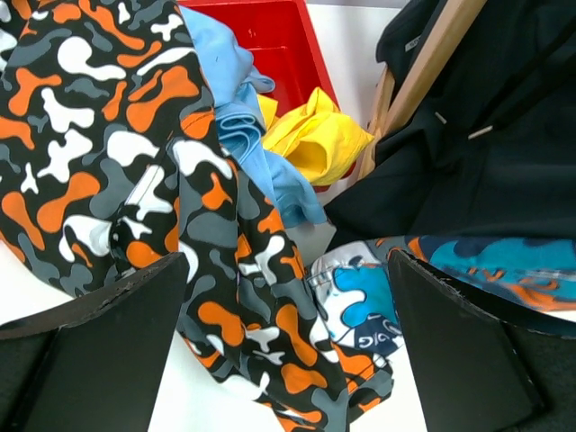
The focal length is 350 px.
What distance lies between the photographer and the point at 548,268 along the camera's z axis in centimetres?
16.0

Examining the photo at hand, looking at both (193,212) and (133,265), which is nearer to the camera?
(193,212)

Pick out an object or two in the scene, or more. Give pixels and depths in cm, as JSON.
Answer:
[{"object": "fabric", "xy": [253, 315], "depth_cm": 30.9}]

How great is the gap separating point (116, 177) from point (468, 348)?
10.20 inches

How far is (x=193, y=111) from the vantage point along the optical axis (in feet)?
0.905

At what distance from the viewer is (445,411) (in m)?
0.096

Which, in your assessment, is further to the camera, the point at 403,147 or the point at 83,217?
the point at 403,147

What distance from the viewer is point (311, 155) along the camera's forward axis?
342mm

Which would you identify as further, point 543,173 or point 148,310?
point 543,173

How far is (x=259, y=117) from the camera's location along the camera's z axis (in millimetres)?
416

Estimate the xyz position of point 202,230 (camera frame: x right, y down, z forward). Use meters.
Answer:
(-0.060, 0.011, 0.245)

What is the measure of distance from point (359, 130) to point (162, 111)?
18.5 cm

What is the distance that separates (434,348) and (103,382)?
0.090 metres

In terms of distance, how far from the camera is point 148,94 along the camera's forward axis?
285 mm

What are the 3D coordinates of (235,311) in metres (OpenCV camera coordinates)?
(-0.037, 0.067, 0.242)

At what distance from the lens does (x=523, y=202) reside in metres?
0.245

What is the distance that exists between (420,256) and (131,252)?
0.726 feet

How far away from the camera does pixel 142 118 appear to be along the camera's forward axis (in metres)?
0.276
